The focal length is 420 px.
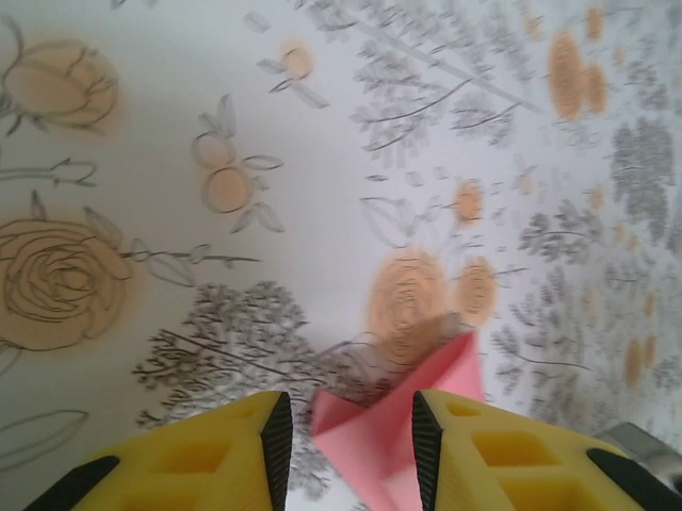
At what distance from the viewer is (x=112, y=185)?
8.9 centimetres

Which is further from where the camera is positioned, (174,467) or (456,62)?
(456,62)

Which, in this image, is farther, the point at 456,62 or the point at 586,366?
the point at 586,366

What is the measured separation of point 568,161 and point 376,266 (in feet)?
0.52

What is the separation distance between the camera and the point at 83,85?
0.279 ft

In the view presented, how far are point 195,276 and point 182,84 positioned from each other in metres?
0.05

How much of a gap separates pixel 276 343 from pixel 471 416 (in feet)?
0.19

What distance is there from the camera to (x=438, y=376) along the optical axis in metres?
0.15

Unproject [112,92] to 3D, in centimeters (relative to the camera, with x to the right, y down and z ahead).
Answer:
(-5.0, -3.5, 8.8)

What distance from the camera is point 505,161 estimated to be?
0.621 feet

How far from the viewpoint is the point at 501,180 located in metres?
0.19

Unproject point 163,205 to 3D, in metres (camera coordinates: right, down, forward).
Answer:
(-0.042, -0.012, 0.096)

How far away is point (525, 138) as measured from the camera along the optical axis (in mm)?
200

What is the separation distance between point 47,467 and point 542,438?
9.4 cm

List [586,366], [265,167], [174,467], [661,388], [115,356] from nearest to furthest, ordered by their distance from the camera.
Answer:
[174,467] → [115,356] → [265,167] → [586,366] → [661,388]

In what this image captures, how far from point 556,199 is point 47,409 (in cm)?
23.2

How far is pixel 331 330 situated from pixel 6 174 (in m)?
0.09

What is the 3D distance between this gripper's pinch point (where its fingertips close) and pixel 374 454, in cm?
5.0

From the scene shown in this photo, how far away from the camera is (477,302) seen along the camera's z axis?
6.99 inches

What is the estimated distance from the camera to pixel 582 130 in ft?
0.80

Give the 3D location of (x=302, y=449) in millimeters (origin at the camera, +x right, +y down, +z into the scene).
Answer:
(-13, 57, 122)

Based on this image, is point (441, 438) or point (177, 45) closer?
point (441, 438)

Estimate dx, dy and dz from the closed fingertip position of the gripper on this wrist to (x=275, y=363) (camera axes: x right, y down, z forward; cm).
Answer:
(-2.1, -0.4, 2.2)

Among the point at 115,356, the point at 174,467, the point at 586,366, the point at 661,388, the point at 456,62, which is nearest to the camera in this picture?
the point at 174,467

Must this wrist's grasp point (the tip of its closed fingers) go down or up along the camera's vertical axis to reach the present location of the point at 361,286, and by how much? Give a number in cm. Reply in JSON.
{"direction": "up", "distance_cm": 2.4}

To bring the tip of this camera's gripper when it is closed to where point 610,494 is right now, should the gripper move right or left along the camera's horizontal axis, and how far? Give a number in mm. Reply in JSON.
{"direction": "right", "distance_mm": 32}

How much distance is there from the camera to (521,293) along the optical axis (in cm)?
20.1
